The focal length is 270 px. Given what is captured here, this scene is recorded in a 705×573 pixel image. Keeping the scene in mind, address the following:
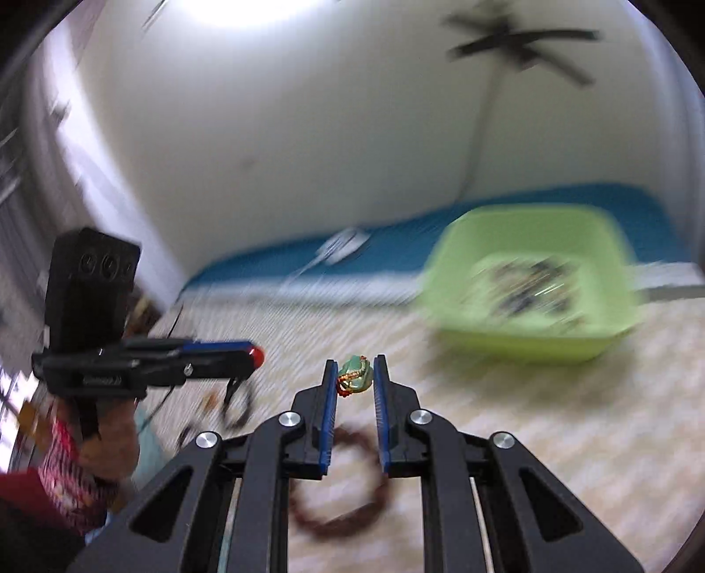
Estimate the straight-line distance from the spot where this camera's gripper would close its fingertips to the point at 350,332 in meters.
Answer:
0.150

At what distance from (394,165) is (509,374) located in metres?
0.338

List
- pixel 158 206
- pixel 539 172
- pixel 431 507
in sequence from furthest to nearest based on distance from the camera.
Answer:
pixel 158 206
pixel 539 172
pixel 431 507

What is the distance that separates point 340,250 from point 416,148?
0.646 ft

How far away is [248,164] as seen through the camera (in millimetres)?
451

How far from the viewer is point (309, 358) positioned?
27.4cm

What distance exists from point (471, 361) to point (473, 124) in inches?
12.35

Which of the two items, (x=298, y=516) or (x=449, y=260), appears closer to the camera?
(x=298, y=516)

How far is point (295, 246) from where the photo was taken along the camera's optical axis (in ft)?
1.810

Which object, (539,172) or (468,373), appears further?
(539,172)

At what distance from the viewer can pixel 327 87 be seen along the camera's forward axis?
0.315 meters

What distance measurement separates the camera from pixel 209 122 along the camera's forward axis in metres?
0.398

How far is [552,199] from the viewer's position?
28.8cm

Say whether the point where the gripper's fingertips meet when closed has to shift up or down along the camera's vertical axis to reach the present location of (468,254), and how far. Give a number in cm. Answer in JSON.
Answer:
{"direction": "up", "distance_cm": 8.5}

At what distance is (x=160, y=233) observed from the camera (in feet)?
2.318

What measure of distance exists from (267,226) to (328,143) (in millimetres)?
238

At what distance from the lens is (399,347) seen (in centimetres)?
23.5

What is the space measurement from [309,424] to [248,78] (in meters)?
0.510

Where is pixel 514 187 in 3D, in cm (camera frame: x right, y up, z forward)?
(23.3, 16.6, 32.9)

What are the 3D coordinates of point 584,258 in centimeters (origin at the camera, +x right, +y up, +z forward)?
(22.9, 4.2, 20.1)

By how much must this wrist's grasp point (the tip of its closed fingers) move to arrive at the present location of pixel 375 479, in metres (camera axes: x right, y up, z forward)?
(0.011, -0.082, 0.023)

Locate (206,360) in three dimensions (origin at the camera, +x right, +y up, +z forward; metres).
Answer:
(-0.078, -0.032, 0.126)

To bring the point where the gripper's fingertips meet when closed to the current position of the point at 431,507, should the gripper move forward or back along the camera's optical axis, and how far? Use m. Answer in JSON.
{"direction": "back", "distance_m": 0.082}

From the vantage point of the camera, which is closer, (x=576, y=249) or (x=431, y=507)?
(x=431, y=507)

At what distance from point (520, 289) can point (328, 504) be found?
0.774ft

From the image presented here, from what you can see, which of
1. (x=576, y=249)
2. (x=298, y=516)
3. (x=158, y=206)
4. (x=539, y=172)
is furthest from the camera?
(x=158, y=206)

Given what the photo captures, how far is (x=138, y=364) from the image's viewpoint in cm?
9.7
